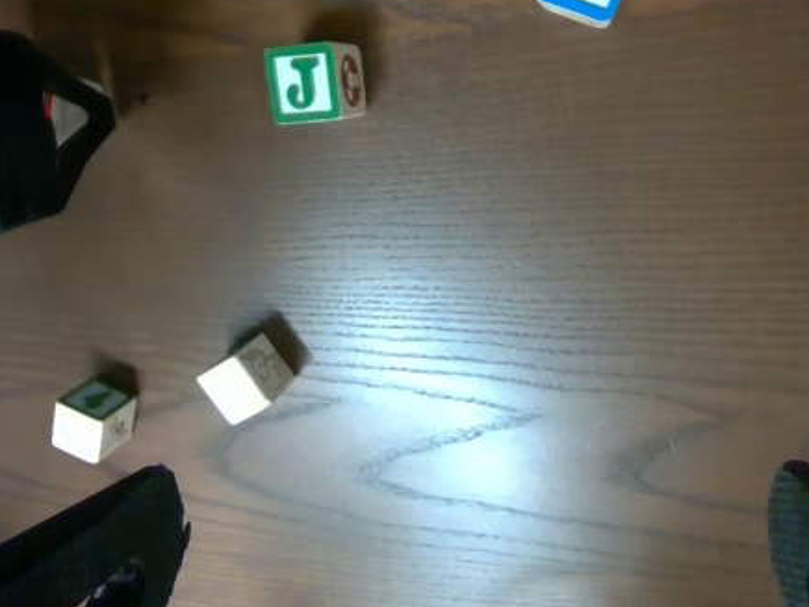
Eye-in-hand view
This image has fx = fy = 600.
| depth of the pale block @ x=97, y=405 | 13.0 inches |
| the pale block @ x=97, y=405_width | 1.7 inches |
